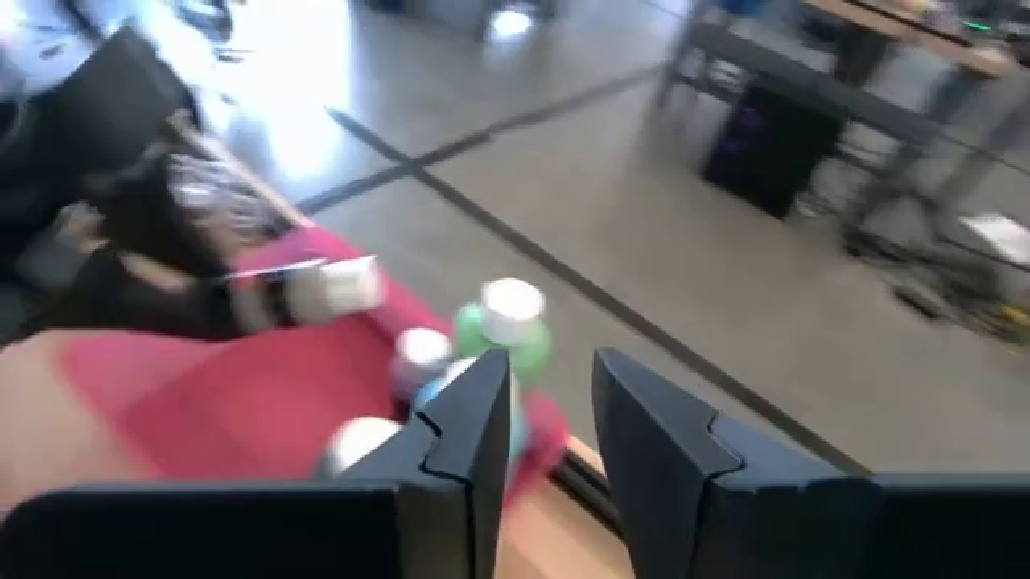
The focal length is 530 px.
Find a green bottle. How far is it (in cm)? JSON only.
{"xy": [499, 322], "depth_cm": 25.5}
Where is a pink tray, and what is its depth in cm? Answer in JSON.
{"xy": [227, 410], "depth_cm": 35.5}
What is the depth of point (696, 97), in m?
3.243
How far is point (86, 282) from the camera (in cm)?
19.8
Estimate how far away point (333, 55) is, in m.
2.693
